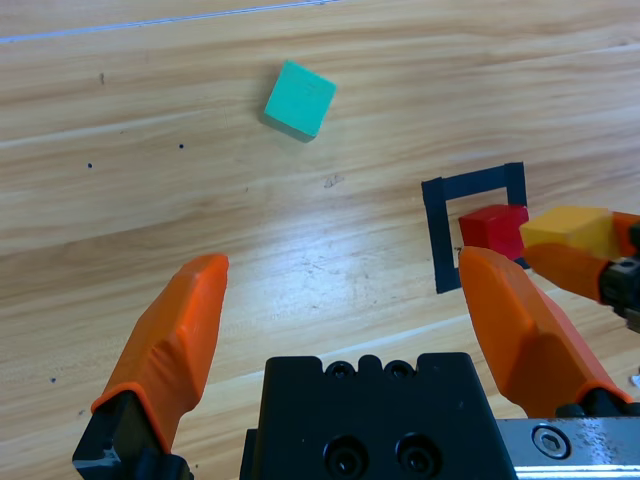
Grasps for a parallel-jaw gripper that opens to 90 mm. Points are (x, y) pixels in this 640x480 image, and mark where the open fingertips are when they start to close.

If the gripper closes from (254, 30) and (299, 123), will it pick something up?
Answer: No

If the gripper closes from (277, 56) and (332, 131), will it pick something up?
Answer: Yes

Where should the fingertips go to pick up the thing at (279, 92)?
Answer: [[257, 89], [331, 125]]

